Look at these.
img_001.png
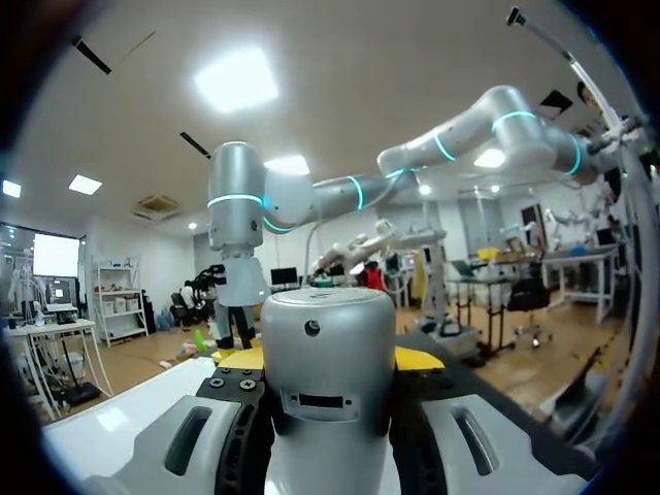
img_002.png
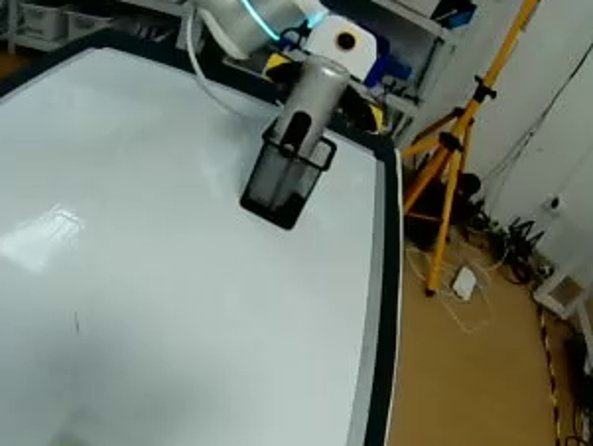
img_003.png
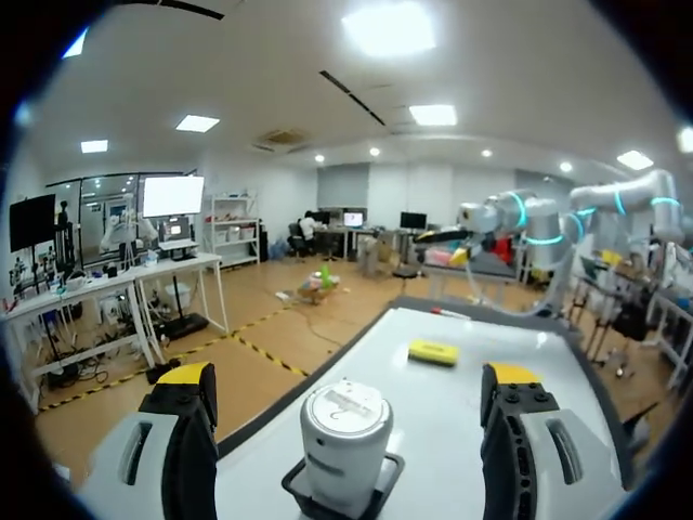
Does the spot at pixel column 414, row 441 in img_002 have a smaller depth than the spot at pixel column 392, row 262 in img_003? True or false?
true

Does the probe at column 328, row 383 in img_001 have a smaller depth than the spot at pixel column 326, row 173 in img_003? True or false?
true

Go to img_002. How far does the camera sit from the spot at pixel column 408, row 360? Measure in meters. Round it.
1.5

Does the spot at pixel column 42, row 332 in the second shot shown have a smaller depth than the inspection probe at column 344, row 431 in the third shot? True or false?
false

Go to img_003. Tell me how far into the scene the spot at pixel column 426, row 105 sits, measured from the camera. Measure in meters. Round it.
2.4

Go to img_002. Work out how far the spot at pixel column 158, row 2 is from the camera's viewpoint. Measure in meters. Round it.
1.8

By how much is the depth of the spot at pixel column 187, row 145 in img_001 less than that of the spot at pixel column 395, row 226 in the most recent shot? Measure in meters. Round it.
3.1

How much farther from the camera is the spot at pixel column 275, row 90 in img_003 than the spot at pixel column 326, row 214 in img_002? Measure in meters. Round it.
1.5

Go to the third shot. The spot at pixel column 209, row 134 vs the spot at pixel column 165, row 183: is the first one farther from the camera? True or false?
true

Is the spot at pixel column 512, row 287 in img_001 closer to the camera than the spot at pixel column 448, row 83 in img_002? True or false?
true

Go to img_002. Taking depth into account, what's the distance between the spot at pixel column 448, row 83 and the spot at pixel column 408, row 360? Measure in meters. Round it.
1.5

